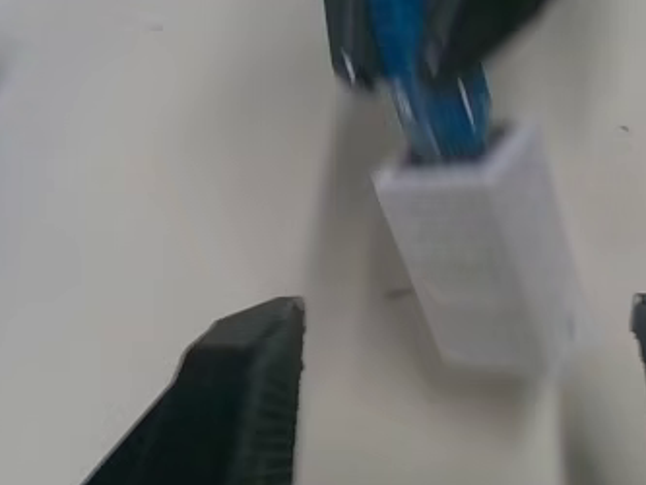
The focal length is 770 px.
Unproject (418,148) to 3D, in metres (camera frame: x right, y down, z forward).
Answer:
(0.014, -0.014, 0.110)

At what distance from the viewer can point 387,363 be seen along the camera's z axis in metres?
0.141

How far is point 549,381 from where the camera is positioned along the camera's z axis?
0.132 m

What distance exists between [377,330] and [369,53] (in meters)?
0.061

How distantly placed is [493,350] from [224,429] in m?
0.061

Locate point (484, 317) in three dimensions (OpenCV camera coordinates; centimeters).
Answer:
(2.5, 1.2, 11.7)

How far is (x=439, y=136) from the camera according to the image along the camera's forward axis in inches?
4.15

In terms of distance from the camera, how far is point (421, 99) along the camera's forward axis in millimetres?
102

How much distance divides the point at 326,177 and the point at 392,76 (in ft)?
0.262

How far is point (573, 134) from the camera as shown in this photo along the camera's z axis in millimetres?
176

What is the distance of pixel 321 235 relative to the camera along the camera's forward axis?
170 millimetres

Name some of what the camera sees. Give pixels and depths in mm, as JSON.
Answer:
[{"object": "white coupler", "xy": [480, 241], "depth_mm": 109}]

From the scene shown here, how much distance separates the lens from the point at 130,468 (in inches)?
2.72

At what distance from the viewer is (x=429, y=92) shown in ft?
0.330
